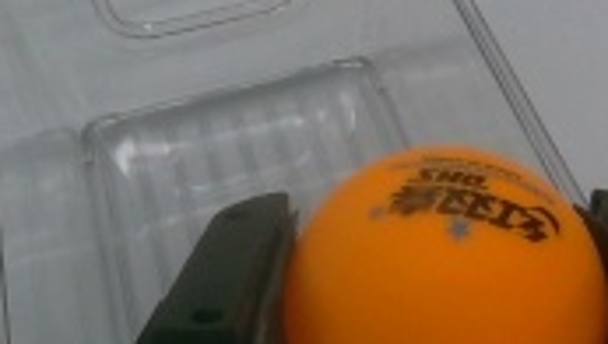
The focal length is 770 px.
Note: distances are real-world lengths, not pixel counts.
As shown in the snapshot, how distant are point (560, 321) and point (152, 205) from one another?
16.1 cm

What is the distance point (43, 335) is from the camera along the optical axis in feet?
0.665

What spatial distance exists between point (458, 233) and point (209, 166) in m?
0.160

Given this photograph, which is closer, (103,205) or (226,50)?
(103,205)

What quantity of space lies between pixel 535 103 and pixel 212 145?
0.100m

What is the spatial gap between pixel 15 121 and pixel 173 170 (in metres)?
0.053

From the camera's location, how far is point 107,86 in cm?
24.7

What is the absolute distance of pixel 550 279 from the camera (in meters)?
0.077

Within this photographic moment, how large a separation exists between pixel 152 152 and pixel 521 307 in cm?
17.2

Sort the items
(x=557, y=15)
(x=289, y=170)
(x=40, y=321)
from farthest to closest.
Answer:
(x=557, y=15) → (x=289, y=170) → (x=40, y=321)

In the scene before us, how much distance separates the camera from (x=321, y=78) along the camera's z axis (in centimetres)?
24.4

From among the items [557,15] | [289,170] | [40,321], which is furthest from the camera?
[557,15]

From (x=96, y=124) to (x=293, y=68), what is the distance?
0.063m

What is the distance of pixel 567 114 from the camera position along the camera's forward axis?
23.0cm

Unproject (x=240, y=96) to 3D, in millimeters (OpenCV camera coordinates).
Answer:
(-19, -23, 242)

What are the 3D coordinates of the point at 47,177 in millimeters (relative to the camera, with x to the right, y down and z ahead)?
(-75, 2, 231)

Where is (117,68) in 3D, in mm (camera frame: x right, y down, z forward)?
(-59, -33, 250)

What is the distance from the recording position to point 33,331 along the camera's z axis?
8.02 inches

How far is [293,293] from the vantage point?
0.285 ft

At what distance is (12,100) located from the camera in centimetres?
23.8

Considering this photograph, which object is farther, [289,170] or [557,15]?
[557,15]

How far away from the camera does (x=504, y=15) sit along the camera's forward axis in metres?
0.255
